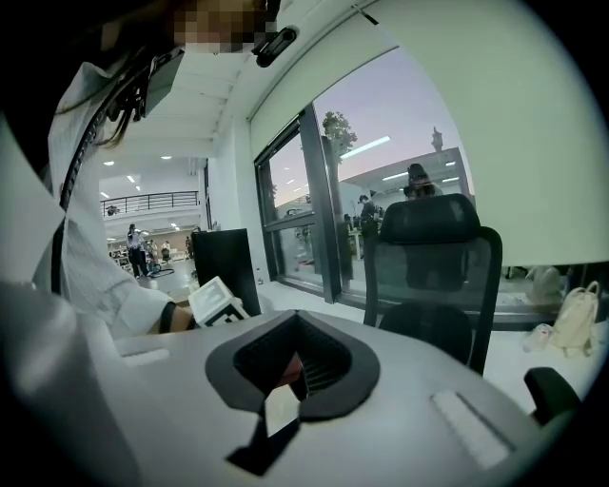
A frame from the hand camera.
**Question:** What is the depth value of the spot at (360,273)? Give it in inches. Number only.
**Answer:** 39

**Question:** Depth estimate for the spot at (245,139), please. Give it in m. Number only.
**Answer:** 1.56

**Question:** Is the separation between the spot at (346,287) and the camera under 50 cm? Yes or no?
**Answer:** no

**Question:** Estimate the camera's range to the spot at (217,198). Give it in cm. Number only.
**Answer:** 237

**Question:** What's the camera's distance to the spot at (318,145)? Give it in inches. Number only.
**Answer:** 38

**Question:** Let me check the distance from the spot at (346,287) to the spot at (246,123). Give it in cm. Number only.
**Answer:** 230

